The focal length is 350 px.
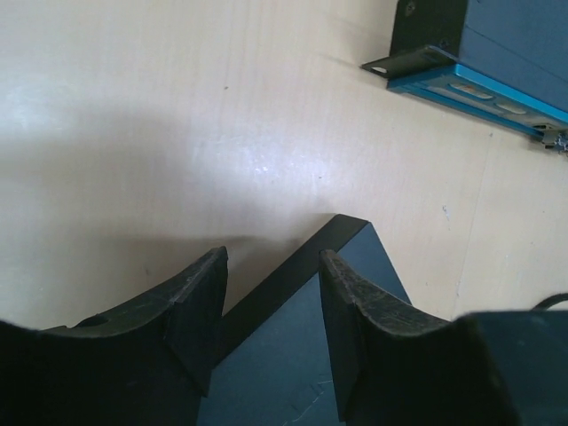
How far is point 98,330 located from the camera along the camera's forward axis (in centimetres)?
6.5

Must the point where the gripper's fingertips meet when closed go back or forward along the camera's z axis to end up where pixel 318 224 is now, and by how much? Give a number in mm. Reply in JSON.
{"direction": "forward", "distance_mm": 30}

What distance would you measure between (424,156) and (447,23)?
76mm

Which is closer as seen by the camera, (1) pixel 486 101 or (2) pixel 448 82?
(2) pixel 448 82

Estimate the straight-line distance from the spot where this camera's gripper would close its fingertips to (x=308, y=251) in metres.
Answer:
0.025

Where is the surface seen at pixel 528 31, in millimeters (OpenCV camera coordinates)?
(118, -91, 168)

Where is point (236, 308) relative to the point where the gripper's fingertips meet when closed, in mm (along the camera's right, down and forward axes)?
(-17, 26, 12)

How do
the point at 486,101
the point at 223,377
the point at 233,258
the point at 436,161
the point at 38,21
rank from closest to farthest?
the point at 38,21 < the point at 223,377 < the point at 233,258 < the point at 486,101 < the point at 436,161

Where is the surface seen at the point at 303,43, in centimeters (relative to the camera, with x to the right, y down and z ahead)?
(0.8, -8.0, 15.9)

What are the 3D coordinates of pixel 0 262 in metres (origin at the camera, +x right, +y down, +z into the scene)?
(-0.098, 0.015, 0.118)

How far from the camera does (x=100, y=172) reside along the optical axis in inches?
5.04

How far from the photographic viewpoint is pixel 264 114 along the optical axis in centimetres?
15.5

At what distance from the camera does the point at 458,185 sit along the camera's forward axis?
0.229 m

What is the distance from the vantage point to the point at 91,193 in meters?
0.128

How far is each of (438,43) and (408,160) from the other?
65 millimetres

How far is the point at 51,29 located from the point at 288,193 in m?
0.108

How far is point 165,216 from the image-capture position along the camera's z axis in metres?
0.142

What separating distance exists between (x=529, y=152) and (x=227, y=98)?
0.241m

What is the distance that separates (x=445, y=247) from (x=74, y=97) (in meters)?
0.222

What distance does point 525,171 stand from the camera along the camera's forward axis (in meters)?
0.266

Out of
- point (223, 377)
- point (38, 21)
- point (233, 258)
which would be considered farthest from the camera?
point (233, 258)

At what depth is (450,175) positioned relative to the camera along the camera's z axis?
22.3cm

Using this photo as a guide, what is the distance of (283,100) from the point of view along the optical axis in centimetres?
15.9

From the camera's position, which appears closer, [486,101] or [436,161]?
[486,101]

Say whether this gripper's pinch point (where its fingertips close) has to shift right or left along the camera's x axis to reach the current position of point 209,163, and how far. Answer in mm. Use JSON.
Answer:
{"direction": "left", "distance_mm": 27}

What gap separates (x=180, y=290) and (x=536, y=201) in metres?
0.299

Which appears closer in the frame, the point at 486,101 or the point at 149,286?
the point at 149,286
